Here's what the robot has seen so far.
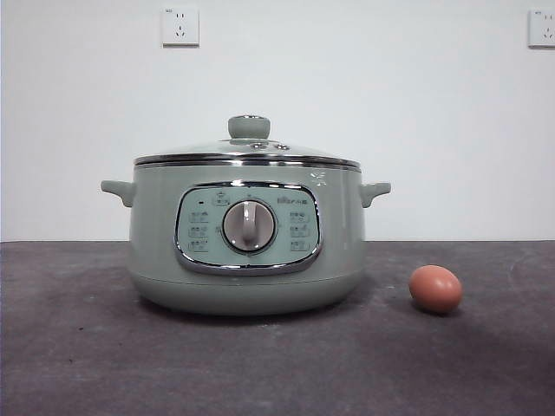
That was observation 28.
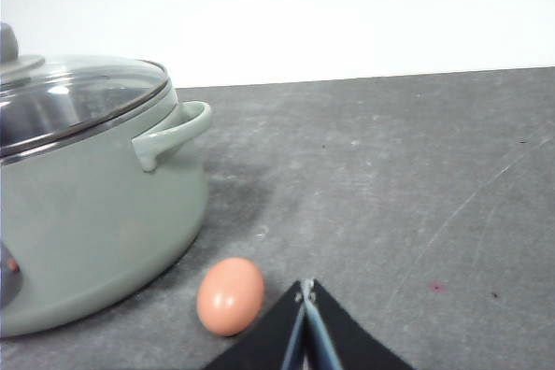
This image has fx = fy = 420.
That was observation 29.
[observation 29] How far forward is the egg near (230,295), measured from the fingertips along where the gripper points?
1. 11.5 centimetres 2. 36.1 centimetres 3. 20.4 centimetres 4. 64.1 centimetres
1
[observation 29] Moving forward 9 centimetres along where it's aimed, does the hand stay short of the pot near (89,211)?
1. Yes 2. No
1
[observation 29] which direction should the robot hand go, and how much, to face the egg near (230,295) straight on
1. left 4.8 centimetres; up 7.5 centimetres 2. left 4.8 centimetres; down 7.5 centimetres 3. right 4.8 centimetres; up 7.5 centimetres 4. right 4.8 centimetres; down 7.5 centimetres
2
